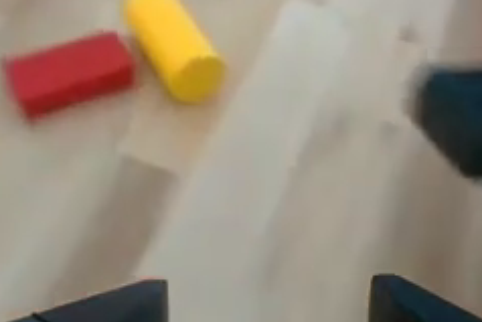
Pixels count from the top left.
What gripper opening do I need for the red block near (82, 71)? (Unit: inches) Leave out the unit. 1.2
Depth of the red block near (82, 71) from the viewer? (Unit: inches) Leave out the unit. 12.5
